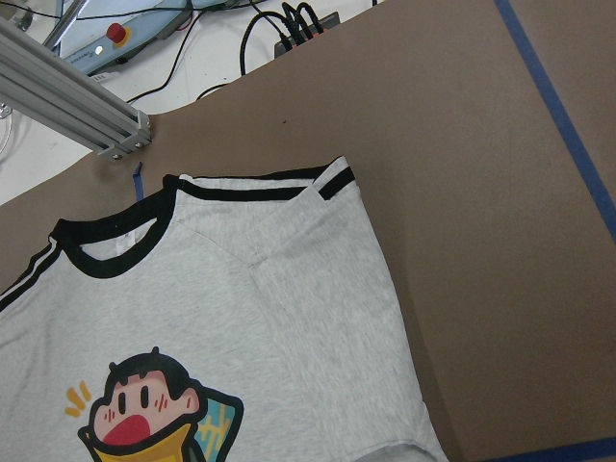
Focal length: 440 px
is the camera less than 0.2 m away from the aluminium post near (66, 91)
no
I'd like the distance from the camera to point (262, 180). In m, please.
0.422
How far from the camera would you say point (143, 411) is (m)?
0.408
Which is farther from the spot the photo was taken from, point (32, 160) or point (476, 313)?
point (32, 160)
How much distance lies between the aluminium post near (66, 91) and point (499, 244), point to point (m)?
0.399
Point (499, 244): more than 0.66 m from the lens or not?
no
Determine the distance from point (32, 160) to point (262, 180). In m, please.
0.579
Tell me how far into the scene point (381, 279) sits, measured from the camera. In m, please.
0.343
